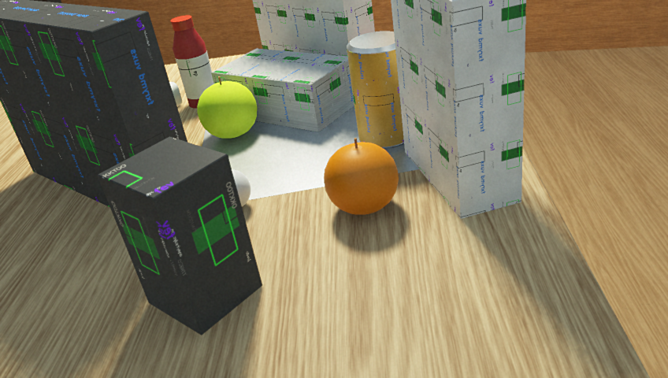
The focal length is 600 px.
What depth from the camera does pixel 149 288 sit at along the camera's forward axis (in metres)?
0.50

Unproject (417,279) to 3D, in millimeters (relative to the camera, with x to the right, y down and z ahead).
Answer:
(69, 75, 494)

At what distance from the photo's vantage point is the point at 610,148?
2.08 metres

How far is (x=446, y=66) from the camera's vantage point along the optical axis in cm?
49.6

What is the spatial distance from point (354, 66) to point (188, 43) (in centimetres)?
30.7

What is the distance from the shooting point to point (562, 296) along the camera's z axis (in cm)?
45.4

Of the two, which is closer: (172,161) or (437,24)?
(172,161)

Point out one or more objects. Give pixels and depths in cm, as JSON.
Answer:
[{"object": "box", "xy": [83, 88], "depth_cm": 56.7}, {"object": "bottle", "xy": [191, 59], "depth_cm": 85.3}, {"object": "can", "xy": [376, 89], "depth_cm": 65.5}]

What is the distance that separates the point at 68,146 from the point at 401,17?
1.273ft

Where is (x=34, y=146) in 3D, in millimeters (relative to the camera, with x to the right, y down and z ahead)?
(-368, -53, 732)

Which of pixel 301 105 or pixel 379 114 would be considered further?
pixel 301 105

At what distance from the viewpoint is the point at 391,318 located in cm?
46.0

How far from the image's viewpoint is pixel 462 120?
505 millimetres

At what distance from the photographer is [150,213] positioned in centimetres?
42.1

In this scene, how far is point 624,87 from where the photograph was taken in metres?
2.49

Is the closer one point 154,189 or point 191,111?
point 154,189

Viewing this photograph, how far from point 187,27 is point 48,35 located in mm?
299

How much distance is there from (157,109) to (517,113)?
33.3 centimetres
